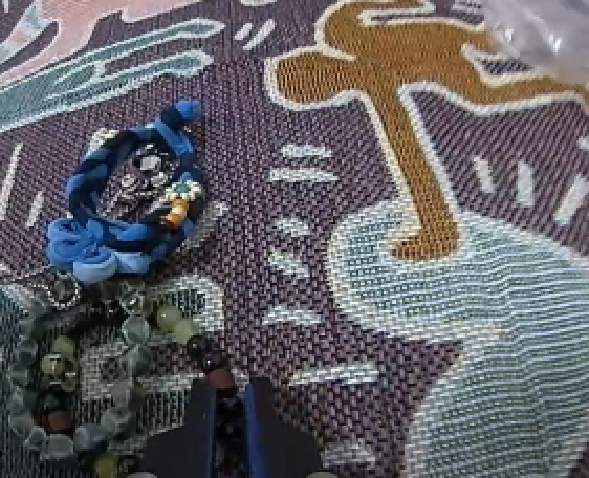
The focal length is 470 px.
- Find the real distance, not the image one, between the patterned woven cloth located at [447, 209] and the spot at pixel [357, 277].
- 4.5 centimeters
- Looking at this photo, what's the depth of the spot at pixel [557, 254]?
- 14.9 centimeters
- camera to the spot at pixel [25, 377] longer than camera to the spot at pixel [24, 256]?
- no
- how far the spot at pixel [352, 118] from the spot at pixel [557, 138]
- 9.5 centimeters
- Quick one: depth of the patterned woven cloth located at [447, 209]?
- 16.6 centimeters
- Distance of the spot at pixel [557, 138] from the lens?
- 18.4 centimeters
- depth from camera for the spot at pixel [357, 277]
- 15.2 centimeters
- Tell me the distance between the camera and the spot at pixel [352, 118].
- 19.7 centimeters
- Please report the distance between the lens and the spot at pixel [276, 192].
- 17.6 centimeters
